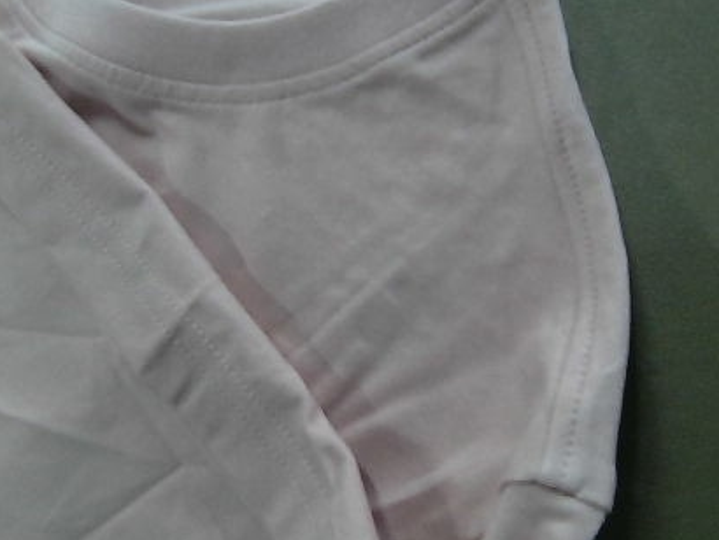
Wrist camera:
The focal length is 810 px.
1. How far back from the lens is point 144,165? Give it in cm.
21.8 cm
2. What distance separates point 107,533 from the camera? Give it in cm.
20.9 cm
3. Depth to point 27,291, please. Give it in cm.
22.3 cm
